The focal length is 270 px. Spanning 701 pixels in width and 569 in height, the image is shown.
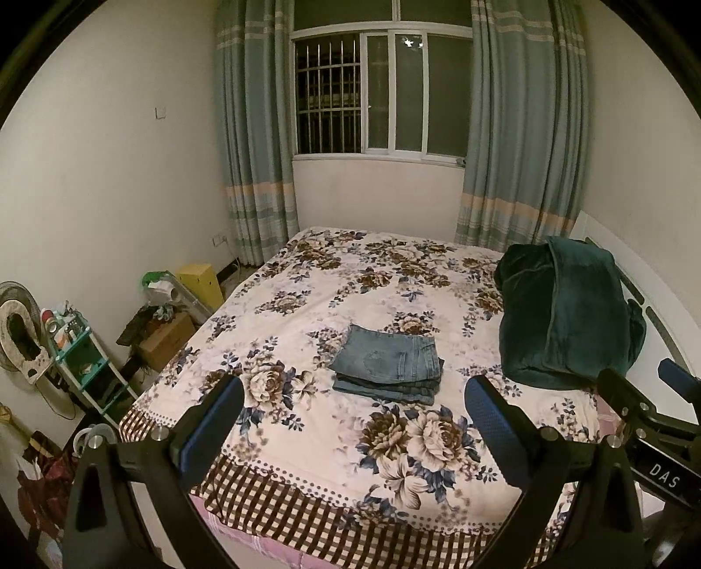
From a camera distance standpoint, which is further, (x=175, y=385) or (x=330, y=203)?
(x=330, y=203)

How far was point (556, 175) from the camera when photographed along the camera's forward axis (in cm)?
131.5

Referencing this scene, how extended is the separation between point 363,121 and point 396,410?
6.641 ft

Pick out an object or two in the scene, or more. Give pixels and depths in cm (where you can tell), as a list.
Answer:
- folded dark green blanket (565, 315): 76.7 cm
- floral bedspread (351, 280): 138.7 cm
- yellow box (202, 282): 176.7 cm
- blue denim pants (388, 363): 82.1 cm
- curtained window (377, 92)
- cardboard box (169, 339): 144.4 cm

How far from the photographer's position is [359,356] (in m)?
0.844

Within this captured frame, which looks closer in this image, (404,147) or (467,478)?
(467,478)

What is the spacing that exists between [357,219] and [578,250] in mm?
1622

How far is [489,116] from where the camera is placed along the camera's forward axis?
1311 millimetres

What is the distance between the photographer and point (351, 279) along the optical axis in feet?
4.579

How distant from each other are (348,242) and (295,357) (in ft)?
3.279

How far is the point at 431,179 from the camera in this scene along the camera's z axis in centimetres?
176.1

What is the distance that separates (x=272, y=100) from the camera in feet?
5.292

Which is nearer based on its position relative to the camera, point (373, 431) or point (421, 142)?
point (373, 431)

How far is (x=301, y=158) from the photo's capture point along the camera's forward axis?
1990 millimetres

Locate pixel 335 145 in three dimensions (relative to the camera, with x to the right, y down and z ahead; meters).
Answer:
(-0.142, -1.294, 2.037)

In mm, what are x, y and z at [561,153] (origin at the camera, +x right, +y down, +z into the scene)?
(1432, -977, 1224)

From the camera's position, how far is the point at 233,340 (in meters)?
1.048

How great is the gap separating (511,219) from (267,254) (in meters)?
2.084
